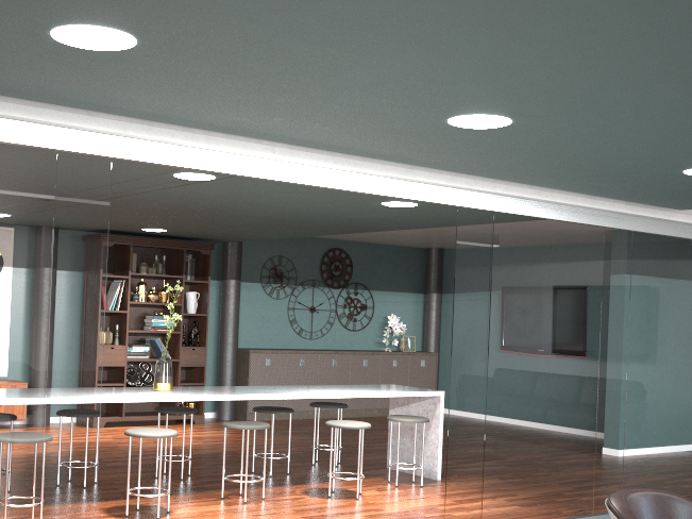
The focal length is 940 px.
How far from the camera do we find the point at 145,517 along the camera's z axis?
5523 millimetres

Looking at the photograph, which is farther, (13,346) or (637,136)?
(637,136)

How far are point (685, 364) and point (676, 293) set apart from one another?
0.49m

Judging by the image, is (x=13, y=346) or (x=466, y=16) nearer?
(x=466, y=16)

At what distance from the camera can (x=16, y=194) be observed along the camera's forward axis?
3.68 metres

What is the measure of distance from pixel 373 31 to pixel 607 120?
4.50ft

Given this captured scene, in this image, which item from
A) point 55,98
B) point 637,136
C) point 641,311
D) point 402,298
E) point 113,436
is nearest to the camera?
point 55,98

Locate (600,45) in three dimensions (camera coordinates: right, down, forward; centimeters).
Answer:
(70, -59, 266)

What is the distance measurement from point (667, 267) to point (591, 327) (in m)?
0.86

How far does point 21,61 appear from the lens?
302 cm

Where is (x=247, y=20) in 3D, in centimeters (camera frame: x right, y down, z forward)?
(-26, -64, 254)

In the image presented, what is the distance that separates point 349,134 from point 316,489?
3.43 meters

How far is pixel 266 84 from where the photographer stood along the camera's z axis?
3.23 m

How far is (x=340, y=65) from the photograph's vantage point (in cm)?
296

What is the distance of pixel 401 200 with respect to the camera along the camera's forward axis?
627cm

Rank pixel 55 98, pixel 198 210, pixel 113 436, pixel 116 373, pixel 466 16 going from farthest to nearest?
pixel 116 373 > pixel 113 436 > pixel 198 210 > pixel 55 98 > pixel 466 16

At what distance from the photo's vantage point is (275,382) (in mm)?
10931

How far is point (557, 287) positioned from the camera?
5.67 m

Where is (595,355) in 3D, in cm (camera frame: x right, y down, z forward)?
(154, 60, 588)

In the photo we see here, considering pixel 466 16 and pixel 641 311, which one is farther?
pixel 641 311

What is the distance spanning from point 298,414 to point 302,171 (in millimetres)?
6985

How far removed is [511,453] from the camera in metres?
5.41

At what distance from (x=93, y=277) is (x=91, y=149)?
526mm
